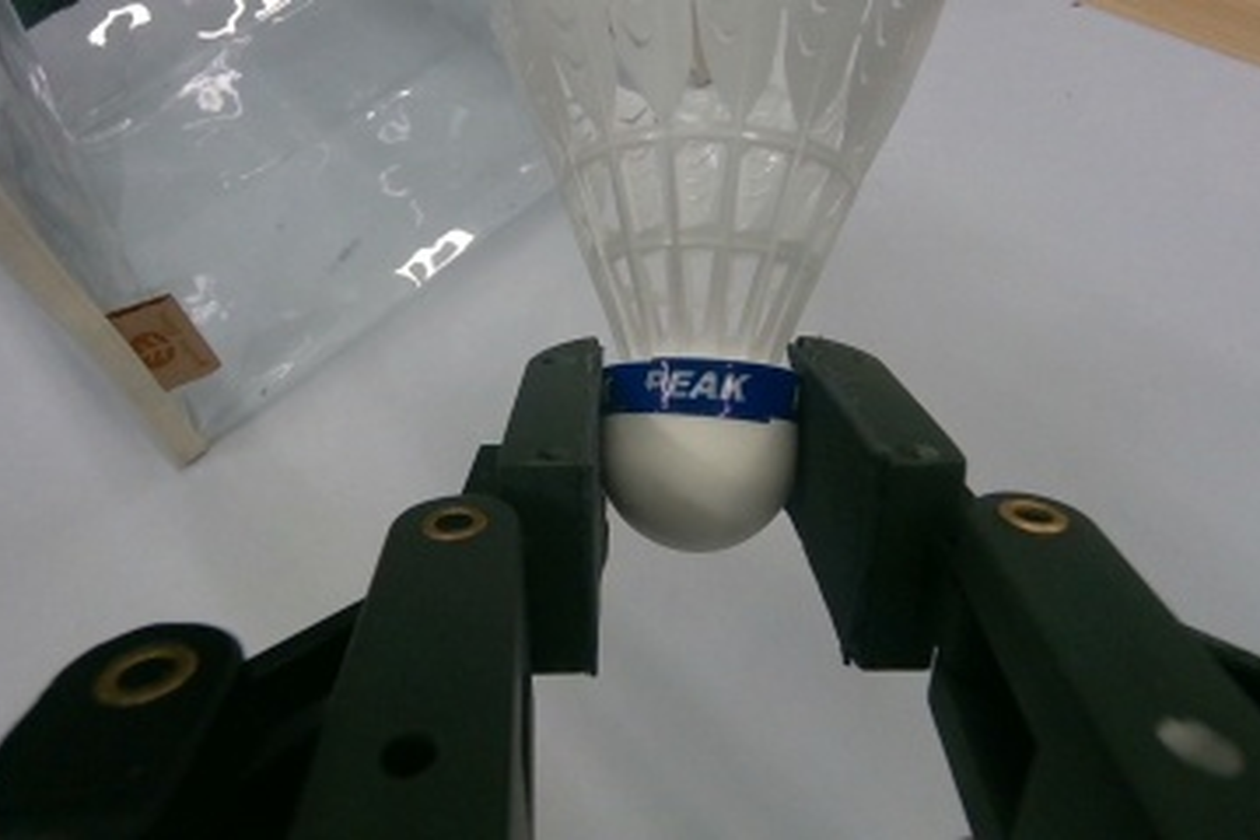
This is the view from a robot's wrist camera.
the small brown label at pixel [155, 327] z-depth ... 216 millimeters
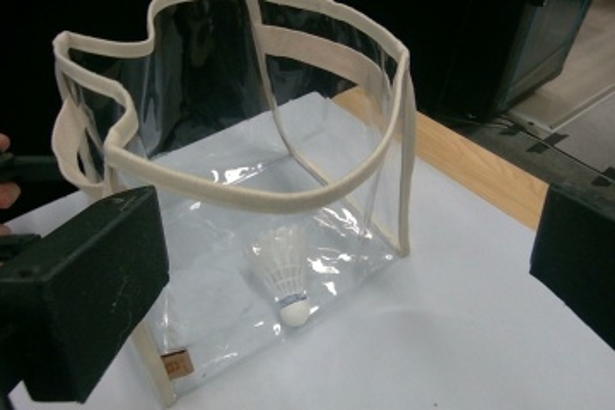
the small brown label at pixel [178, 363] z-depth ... 260 millimeters
